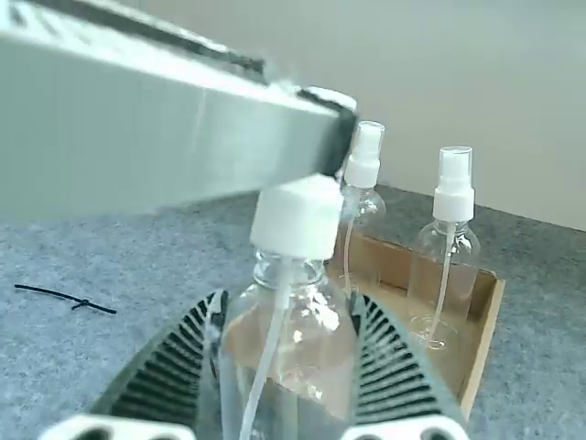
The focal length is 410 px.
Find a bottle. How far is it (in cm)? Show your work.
Position in the image: (289, 335)
Edges: (227, 307), (346, 307)
Size in pixels = 346 - 227 = 119 px
Actual size ≈ 3.3 cm
Depth = focal length * actual size / size in pixels = 410 * 3.3 / 119 = 11.4 cm
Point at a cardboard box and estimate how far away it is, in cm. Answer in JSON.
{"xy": [394, 257], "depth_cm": 33.9}
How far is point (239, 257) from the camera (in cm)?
39.5
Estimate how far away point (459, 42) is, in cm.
39.0
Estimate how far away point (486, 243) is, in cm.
40.0
